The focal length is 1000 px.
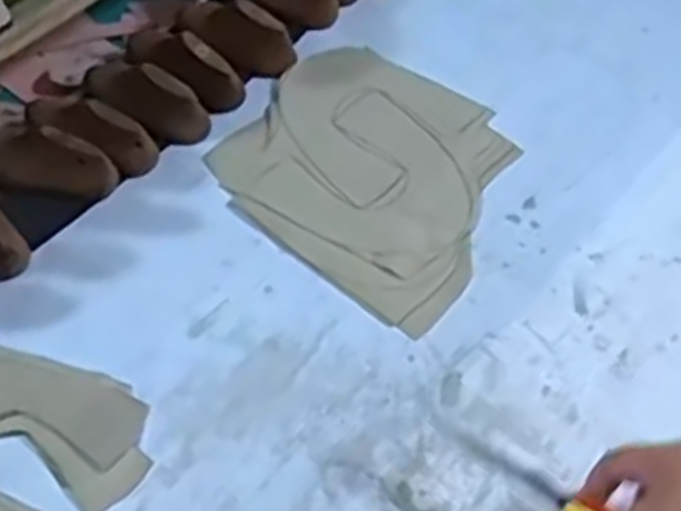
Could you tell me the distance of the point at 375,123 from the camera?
88.3 cm

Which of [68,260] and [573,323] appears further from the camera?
[68,260]

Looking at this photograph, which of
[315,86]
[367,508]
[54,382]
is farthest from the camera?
[315,86]

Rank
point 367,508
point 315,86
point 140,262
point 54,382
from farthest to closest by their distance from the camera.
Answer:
1. point 315,86
2. point 140,262
3. point 54,382
4. point 367,508

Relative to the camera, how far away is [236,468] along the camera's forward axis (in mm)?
699

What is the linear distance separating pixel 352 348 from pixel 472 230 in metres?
0.143

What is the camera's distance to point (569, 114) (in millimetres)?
882

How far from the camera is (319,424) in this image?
2.351ft

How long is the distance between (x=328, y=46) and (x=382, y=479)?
1.464 feet

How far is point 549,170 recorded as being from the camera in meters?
0.848

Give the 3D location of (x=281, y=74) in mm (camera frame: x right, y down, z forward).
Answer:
(-55, -169, 939)

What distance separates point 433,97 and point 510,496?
38.6 cm

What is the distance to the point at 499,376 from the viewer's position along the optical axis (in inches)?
28.66

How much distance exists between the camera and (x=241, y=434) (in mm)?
717

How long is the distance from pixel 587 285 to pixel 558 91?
215 mm

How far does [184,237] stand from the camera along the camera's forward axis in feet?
2.745

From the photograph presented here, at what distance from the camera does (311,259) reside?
80.6cm

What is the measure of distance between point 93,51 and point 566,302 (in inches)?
27.31

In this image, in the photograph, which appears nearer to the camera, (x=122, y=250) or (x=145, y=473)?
(x=145, y=473)

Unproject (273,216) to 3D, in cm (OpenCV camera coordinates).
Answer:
(-5.6, -3.3, 83.6)

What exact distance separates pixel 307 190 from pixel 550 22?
0.313 meters

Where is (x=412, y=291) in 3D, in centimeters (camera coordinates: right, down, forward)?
(5.5, 2.8, 77.4)

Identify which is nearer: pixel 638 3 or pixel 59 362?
pixel 59 362
